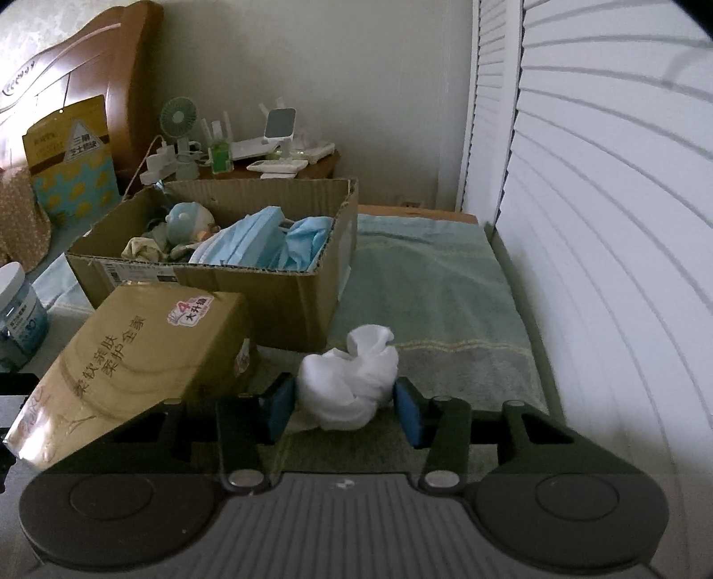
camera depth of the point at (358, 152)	828 millimetres
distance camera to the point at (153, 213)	304 millimetres
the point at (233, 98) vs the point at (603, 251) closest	the point at (603, 251)
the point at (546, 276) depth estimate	229 millimetres
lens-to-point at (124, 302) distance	161 millimetres
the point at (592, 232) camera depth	162 millimetres
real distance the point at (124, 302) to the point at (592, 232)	284 millimetres
